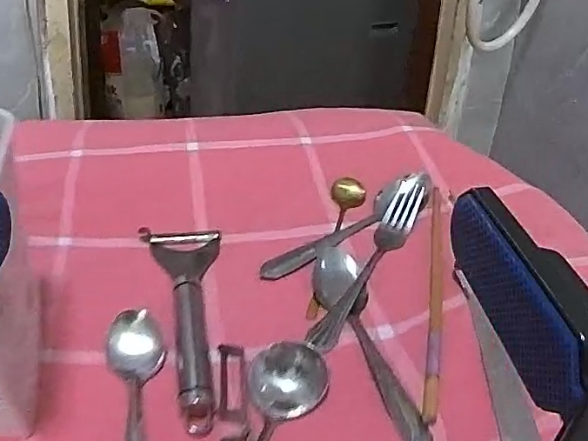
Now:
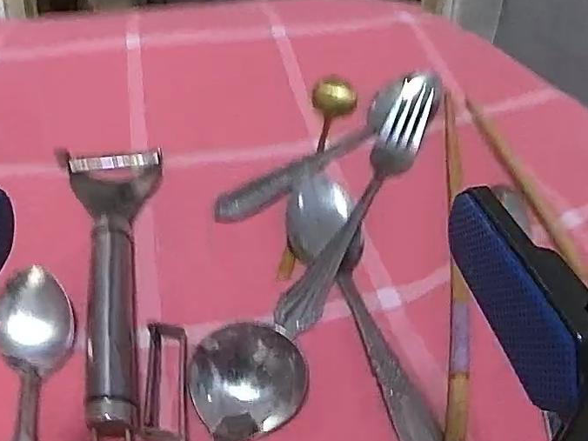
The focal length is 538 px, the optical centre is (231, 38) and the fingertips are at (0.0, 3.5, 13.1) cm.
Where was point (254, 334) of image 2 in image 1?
[293, 348]
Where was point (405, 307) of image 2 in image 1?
[397, 337]
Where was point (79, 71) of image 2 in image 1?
[149, 168]
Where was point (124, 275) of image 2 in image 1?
[198, 313]
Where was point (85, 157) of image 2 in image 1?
[163, 235]
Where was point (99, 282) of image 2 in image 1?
[182, 318]
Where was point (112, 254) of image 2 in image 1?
[190, 299]
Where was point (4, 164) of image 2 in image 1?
[96, 239]
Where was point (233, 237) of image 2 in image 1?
[274, 290]
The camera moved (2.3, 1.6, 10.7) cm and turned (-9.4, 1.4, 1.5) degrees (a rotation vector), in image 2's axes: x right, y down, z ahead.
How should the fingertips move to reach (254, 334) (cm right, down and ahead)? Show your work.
In image 1: (293, 348)
Lens distortion: too large to triangulate
Depth ~ 17.4 cm
Right of the camera ~ 0.8 cm
Down from the camera ~ 10.8 cm
From the fingertips = (right, down, depth) - fingertips = (0.8, 10.8, 17.4) - (0.0, 3.5, 13.1) = (0.8, 7.3, 4.3) cm
Would the fingertips close on that exact spot? no
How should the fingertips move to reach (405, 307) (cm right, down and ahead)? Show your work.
In image 1: (397, 337)
Lens distortion: too large to triangulate
Depth ~ 20.0 cm
Right of the camera ~ 7.4 cm
Down from the camera ~ 11.5 cm
From the fingertips = (right, down, depth) - fingertips = (7.4, 11.5, 20.0) - (0.0, 3.5, 13.1) = (7.4, 8.0, 6.9) cm
Would the fingertips close on that exact spot? no
